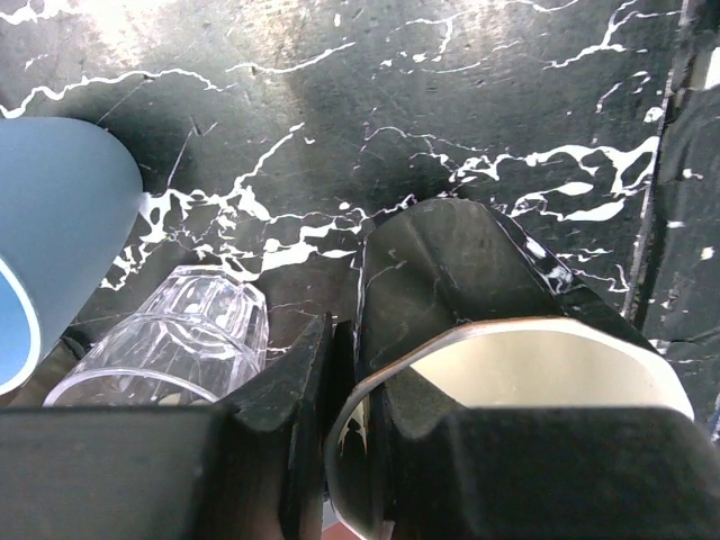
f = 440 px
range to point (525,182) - 8.2 inches
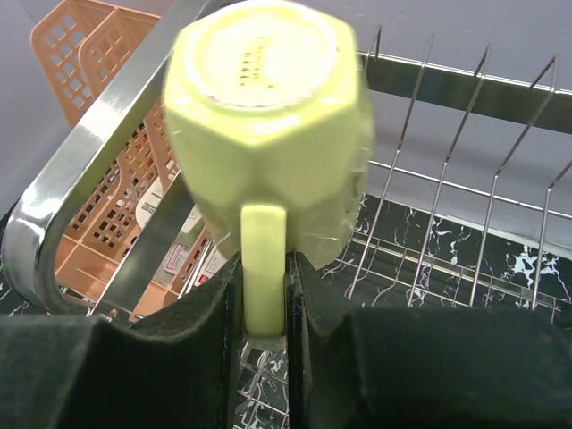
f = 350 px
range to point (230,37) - 4.8 inches
